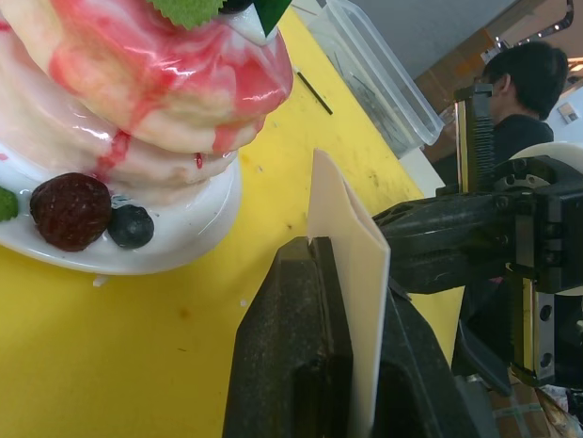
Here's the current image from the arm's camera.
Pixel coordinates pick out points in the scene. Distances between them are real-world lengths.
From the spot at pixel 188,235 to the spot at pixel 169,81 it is 6 cm.
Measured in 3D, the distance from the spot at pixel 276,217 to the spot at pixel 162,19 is 12 cm.
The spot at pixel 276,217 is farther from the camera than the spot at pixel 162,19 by 11 cm.
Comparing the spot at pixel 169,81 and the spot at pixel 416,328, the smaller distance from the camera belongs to the spot at pixel 416,328.
